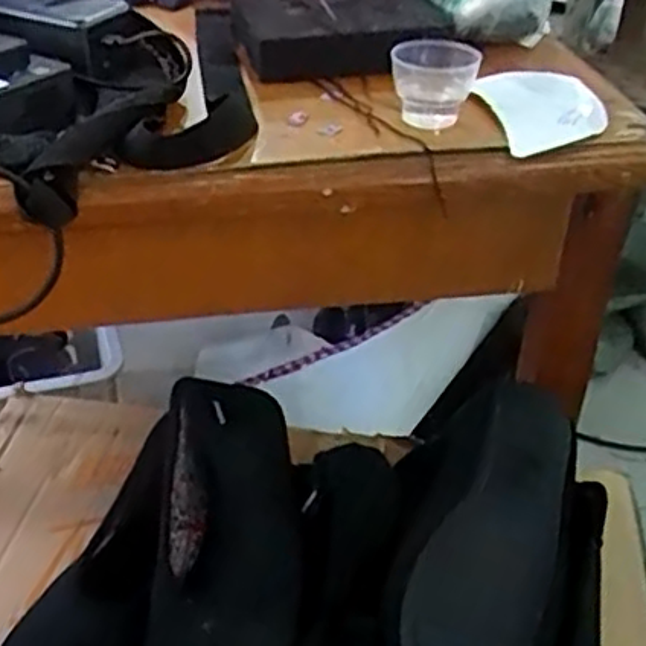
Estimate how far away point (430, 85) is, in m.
0.528
